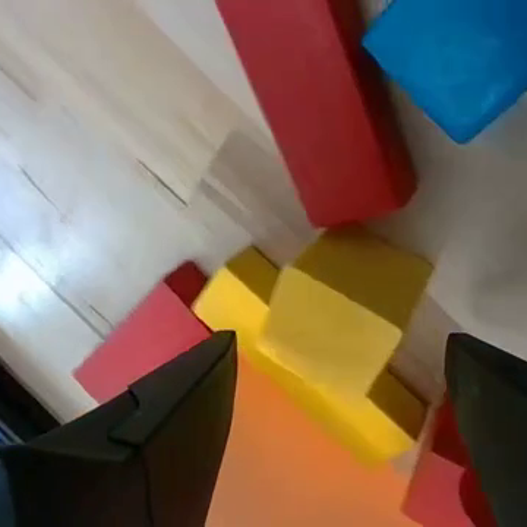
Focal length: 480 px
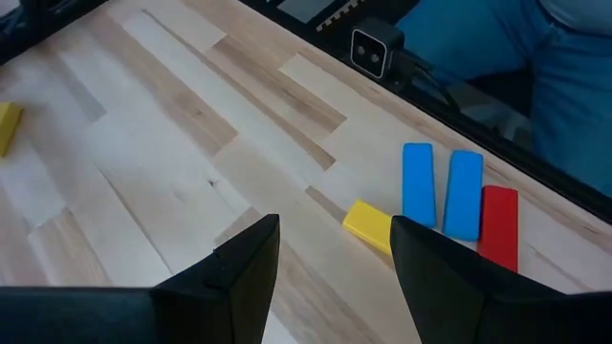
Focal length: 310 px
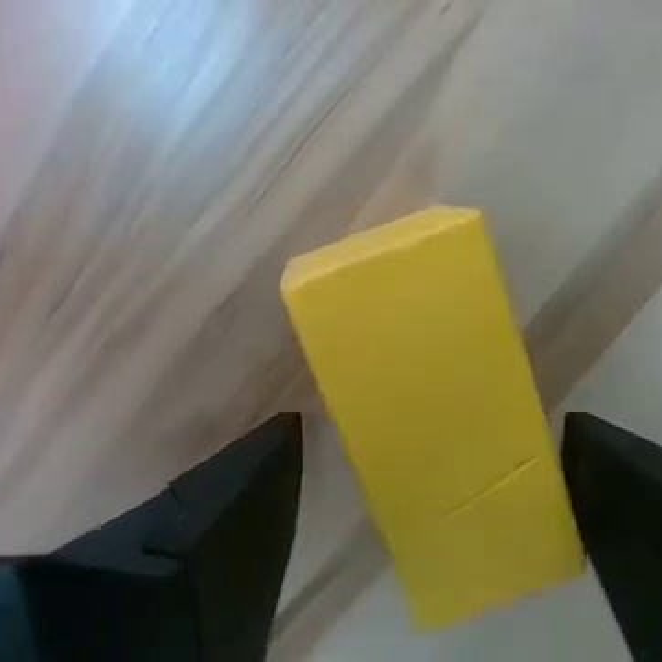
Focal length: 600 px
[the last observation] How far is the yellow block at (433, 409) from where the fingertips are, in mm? 29
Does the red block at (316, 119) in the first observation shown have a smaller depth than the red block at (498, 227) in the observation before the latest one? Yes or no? Yes.
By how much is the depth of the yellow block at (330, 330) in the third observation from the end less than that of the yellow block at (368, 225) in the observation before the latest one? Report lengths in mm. 140
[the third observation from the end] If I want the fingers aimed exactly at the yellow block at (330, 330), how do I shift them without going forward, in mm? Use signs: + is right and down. -3, -5
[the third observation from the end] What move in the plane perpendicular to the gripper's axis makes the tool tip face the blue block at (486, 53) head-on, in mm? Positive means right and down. 23, -63
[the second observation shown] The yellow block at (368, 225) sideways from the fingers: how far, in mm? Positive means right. 37
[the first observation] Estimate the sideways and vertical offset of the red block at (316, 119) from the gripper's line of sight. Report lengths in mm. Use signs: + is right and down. -6, -51
